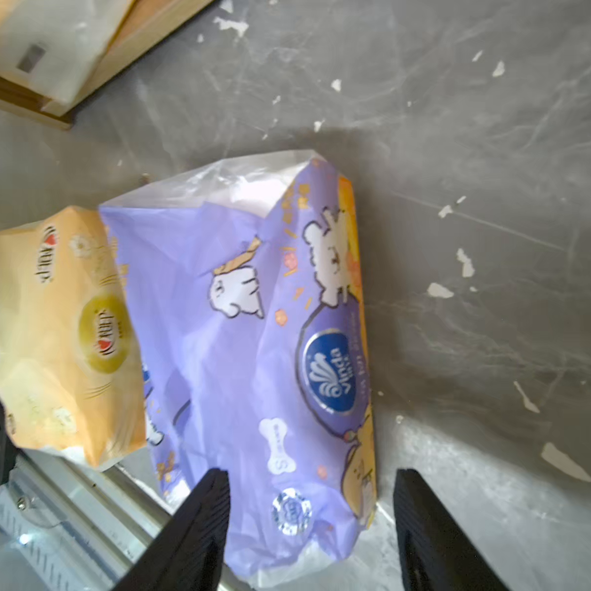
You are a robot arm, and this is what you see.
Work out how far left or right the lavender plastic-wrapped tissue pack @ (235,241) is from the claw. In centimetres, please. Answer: 2.6 cm left
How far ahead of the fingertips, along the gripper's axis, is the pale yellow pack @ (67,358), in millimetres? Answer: approximately 70 mm
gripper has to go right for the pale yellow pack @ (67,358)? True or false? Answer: false
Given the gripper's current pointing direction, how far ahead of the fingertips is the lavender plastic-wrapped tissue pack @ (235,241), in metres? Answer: approximately 0.053 m
